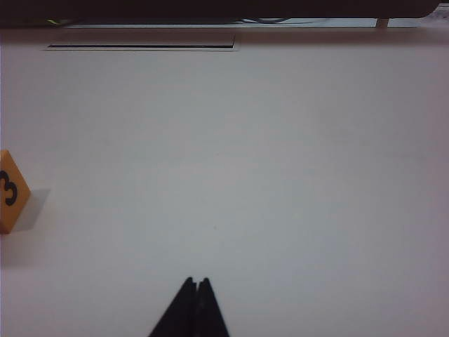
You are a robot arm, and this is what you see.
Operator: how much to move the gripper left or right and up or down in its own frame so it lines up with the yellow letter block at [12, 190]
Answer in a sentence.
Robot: You'd move 17.3 centimeters to the left and 7.3 centimeters down.
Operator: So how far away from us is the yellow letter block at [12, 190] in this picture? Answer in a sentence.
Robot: I'd say 26.5 centimeters.
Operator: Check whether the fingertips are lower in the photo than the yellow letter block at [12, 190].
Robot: Yes.
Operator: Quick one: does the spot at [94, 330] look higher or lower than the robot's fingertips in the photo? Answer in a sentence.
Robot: In the photo, the spot at [94, 330] appears lower than the robot's fingertips.
